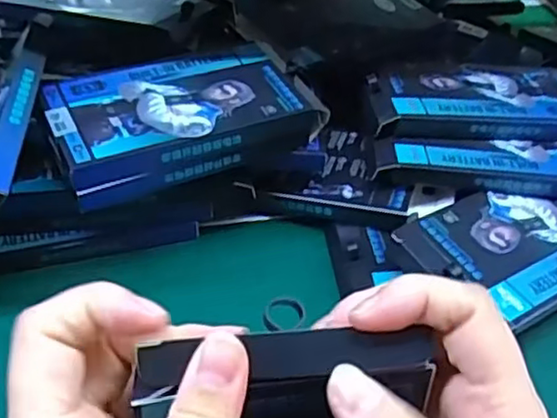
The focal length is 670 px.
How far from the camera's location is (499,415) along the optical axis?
0.660 feet

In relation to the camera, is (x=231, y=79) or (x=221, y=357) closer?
(x=221, y=357)

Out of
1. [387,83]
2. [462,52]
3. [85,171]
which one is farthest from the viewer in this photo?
[462,52]

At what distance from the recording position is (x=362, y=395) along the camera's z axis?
0.656ft

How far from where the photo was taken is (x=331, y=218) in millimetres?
490

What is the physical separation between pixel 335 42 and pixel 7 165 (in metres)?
0.294

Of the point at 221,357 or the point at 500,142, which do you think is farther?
the point at 500,142

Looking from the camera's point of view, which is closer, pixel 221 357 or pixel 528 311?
pixel 221 357

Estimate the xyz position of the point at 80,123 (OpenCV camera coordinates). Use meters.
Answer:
(-0.125, -0.054, 0.419)

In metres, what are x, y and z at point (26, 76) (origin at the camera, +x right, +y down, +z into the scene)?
(-0.161, -0.085, 0.425)

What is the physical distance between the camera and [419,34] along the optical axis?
1.919 feet

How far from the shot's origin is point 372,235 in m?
0.475

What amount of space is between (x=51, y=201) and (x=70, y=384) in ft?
0.933

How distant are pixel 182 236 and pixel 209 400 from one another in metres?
0.296

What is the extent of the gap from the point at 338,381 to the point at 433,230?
0.846 feet

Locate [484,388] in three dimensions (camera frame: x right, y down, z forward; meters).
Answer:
(0.063, 0.055, 0.205)

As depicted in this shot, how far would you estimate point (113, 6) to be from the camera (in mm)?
590

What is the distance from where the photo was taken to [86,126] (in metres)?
0.418

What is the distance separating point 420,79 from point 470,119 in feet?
0.205

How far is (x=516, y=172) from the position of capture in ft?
1.555

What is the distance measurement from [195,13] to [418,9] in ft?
0.671

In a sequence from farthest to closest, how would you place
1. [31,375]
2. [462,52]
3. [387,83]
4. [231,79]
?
[462,52] > [387,83] > [231,79] > [31,375]

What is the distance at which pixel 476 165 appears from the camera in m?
0.477
